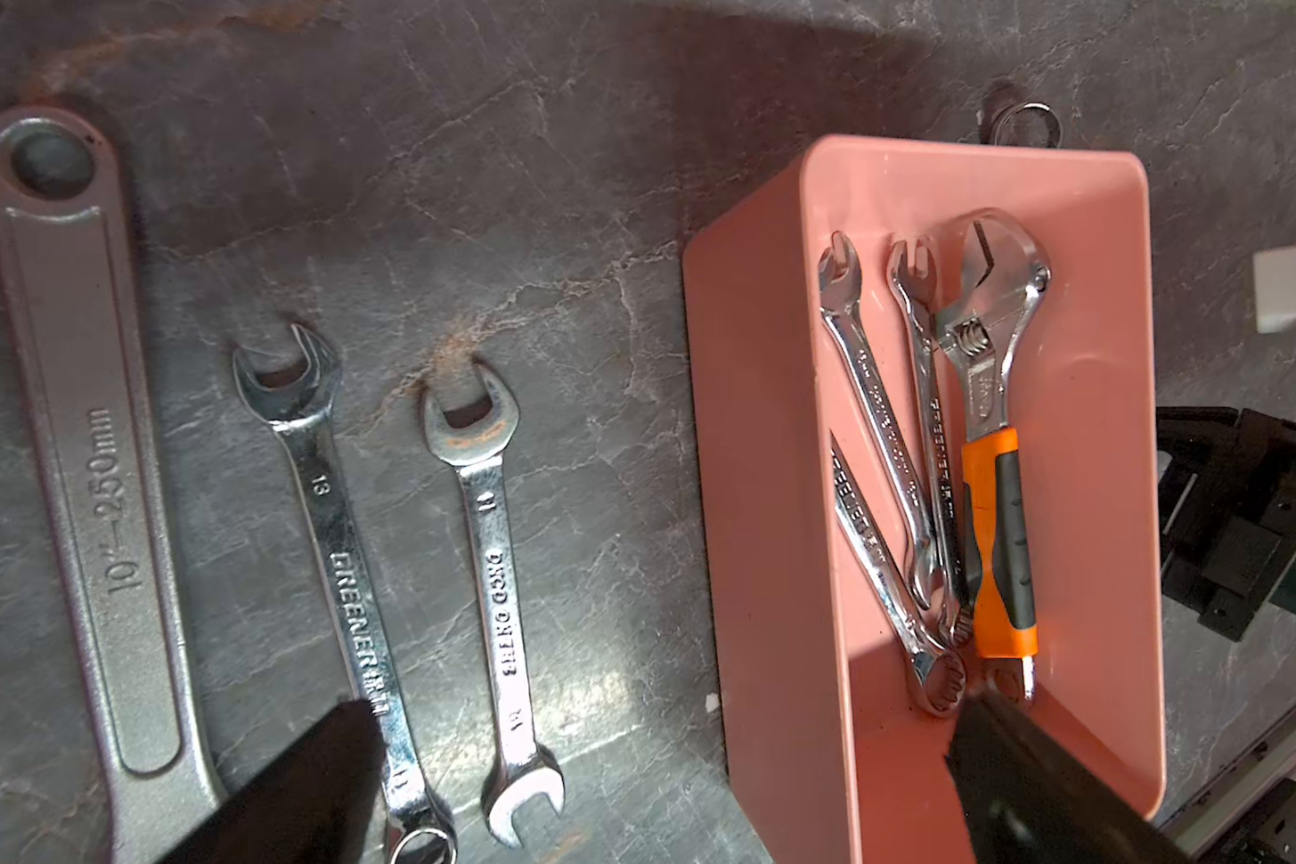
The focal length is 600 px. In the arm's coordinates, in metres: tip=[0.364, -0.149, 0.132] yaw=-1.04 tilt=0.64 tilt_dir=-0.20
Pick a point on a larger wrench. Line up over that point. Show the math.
Larger wrench: pixel (47, 169)
Spot straight below the gripper: (514, 546)
Offset right in the picture ~ -0.116 m
Offset up in the picture ~ 0.101 m
Picture right, in the arm's axes = (cos(yaw), sin(yaw)) = (cos(-1.04), sin(-1.04)) = (0.506, -0.862)
Picture up, in the arm's axes = (-sin(yaw), cos(yaw)) = (0.862, 0.506)
Move = offset right * picture right + offset up * picture up = -0.116 * (0.506, -0.862) + 0.101 * (0.862, 0.506) = (0.028, 0.151) m
New position = tip + move = (0.364, -0.149) + (0.028, 0.151) = (0.392, 0.002) m
Distance to move = sqrt(0.028**2 + 0.151**2) = 0.154 m
Already lined up (within 0.02 m)? 0.154 >= 0.02, so no
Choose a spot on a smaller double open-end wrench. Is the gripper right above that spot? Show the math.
Smaller double open-end wrench: pixel (837, 269)
Spot straight below the gripper: (514, 546)
Offset right in the picture ~ 0.134 m
Offset up in the picture ~ 0.095 m
Picture right, in the arm's axes = (cos(yaw), sin(yaw)) = (cos(-1.04), sin(-1.04)) = (0.506, -0.862)
Picture up, in the arm's axes = (-sin(yaw), cos(yaw)) = (0.862, 0.506)
Move = offset right * picture right + offset up * picture up = 0.134 * (0.506, -0.862) + 0.095 * (0.862, 0.506) = (0.150, -0.067) m
New position = tip + move = (0.364, -0.149) + (0.150, -0.067) = (0.514, -0.216) m
Distance to move = sqrt(0.150**2 + (-0.067)**2) = 0.164 m
Lined up (within 0.02 m)? 0.164 >= 0.02, so no
